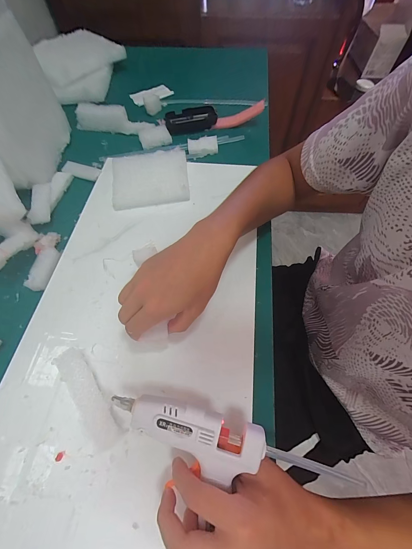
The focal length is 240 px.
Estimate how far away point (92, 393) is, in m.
0.262
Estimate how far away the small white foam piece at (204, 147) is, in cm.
49.3
